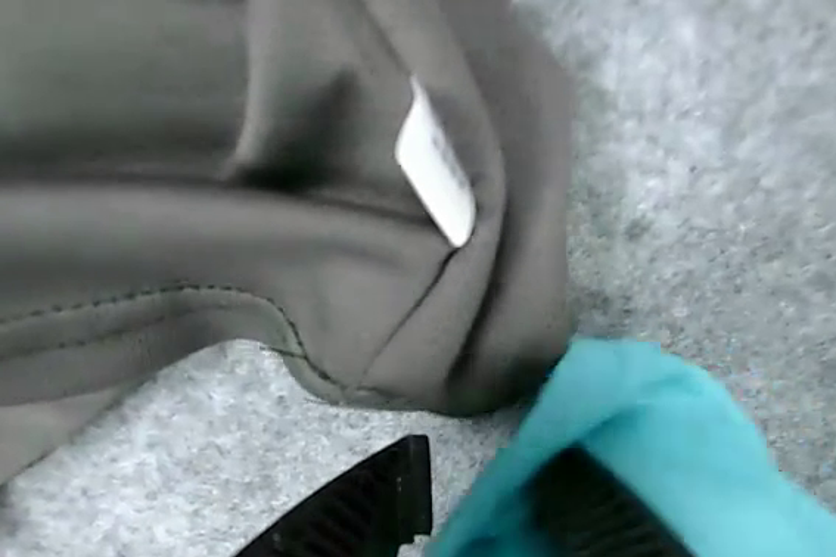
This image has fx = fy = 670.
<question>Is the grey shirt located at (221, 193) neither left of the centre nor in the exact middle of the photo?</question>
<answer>no</answer>
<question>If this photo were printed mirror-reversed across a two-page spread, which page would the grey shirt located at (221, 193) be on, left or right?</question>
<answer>right</answer>
